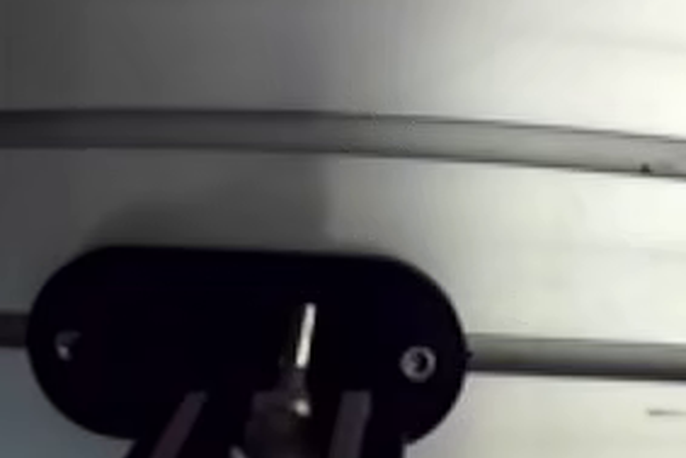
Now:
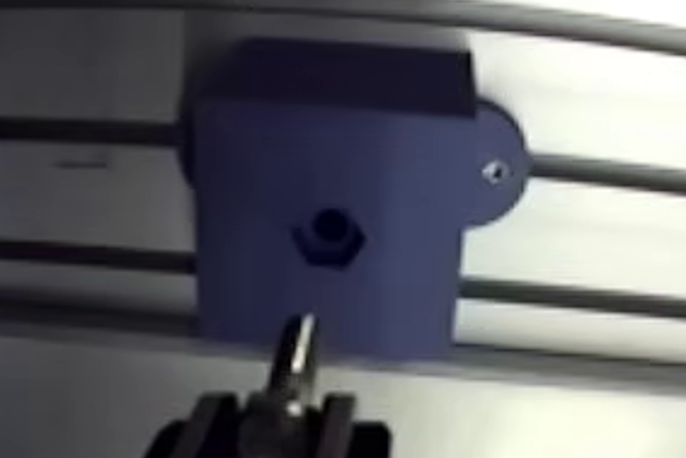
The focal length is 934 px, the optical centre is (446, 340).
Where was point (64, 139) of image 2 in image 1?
[659, 376]
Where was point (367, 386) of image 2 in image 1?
out of view
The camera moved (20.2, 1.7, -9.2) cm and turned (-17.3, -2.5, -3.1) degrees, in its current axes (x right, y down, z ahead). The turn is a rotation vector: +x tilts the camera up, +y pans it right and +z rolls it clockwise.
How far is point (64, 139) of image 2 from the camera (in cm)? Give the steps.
Same point in image 1: (659, 376)
Lens distortion: too large to triangulate
Depth ≈ 31.0 cm
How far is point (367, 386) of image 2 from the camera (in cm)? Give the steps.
Same point in image 1: out of view, so can't triangulate
Depth ≈ 35.0 cm
